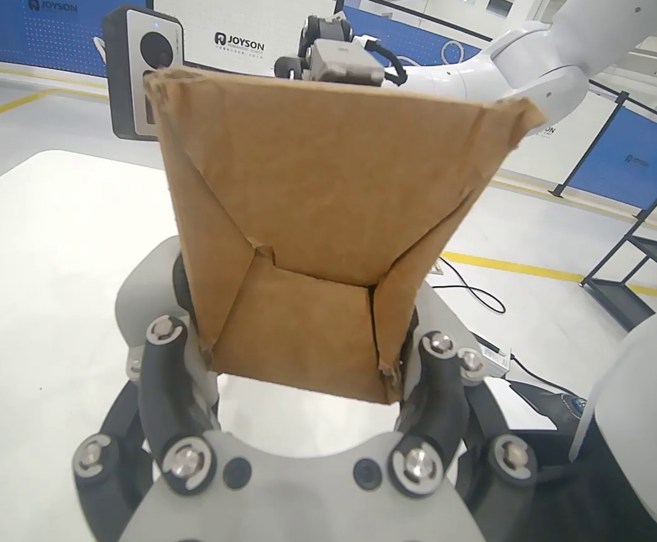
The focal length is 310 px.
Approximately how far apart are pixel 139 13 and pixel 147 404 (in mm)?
179

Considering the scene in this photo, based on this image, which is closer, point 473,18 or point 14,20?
point 14,20

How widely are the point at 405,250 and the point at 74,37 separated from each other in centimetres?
336.8

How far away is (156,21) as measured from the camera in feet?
0.460

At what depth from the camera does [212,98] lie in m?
0.063

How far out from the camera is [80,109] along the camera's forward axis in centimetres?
202.1

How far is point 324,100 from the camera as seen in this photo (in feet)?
0.210

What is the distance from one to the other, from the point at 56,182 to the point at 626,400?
76.4 centimetres

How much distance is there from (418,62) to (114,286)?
2.906 meters

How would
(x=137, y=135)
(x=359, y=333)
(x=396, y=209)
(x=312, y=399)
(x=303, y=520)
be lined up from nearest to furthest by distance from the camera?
1. (x=303, y=520)
2. (x=396, y=209)
3. (x=359, y=333)
4. (x=137, y=135)
5. (x=312, y=399)

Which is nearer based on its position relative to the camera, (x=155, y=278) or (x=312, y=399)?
(x=155, y=278)

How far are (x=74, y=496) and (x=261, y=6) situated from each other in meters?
2.901

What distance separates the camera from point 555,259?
7.026ft

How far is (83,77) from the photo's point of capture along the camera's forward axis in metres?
2.258

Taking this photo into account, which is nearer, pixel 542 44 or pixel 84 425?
pixel 84 425

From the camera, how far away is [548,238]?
241.4 centimetres

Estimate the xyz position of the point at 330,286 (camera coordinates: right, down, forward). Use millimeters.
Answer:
(0, 5, 97)

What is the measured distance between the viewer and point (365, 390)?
0.107 meters

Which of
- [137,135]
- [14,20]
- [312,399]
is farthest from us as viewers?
[14,20]

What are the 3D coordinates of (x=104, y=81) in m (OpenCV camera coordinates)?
(-1.899, -1.612, 2.312)

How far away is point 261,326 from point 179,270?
0.034m

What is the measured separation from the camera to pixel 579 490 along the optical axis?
0.541 m

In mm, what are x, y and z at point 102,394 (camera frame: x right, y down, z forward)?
(-181, 100, 229)
